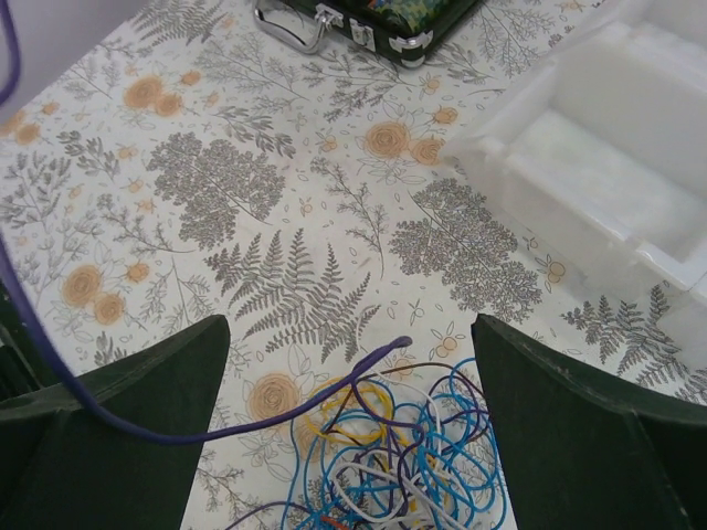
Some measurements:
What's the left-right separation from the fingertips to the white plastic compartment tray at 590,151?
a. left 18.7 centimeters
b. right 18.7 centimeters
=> b. right 18.7 centimeters
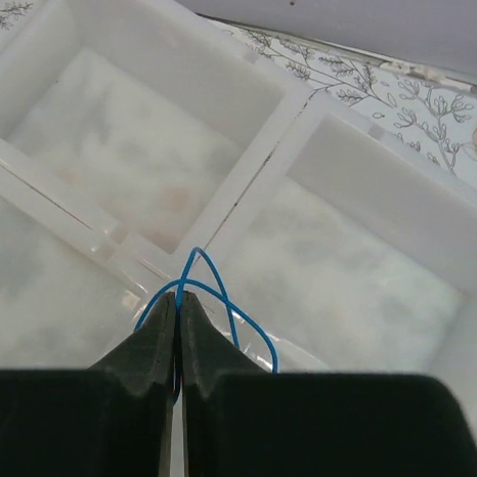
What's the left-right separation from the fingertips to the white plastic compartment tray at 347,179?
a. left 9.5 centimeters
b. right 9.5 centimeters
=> b. right 9.5 centimeters
